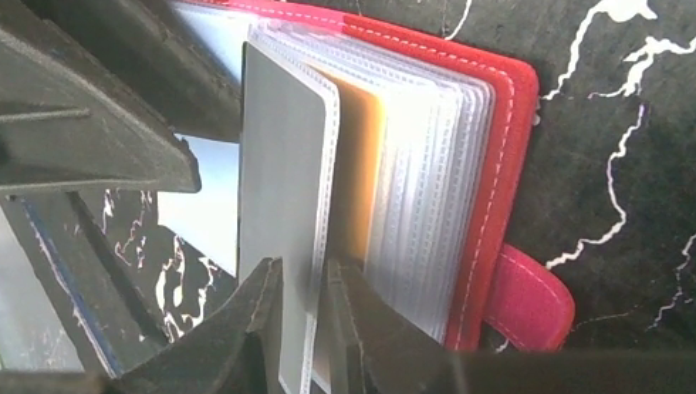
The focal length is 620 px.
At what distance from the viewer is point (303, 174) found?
0.137 m

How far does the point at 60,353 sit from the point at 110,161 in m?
0.392

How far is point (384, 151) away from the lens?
121 millimetres

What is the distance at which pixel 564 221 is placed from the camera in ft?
0.428

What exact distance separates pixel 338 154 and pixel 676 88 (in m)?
0.063

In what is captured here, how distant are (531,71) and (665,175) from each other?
0.104 ft

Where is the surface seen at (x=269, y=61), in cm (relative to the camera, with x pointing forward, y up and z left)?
(14.5, 3.2, 1.9)

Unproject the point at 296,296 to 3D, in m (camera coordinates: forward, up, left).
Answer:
(0.150, -0.024, 0.013)

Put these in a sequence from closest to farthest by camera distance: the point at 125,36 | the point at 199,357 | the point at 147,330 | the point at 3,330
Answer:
1. the point at 199,357
2. the point at 125,36
3. the point at 147,330
4. the point at 3,330

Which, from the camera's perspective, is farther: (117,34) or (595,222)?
(117,34)

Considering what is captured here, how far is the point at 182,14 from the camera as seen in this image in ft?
0.606

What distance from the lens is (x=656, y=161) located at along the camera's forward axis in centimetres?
11.4

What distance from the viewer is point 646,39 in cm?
11.0

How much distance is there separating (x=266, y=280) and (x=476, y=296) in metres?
0.048

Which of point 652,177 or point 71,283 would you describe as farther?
point 71,283

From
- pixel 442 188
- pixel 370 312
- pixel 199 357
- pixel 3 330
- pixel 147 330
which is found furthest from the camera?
pixel 3 330

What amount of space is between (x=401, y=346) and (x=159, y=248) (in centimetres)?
22.5

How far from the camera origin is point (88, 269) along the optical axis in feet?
1.295

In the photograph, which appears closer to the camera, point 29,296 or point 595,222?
point 595,222

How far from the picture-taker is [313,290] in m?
0.142

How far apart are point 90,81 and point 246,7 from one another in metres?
0.049

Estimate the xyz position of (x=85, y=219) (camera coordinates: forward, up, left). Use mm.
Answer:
(378, -14, 165)

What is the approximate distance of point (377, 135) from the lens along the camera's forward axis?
0.396 ft
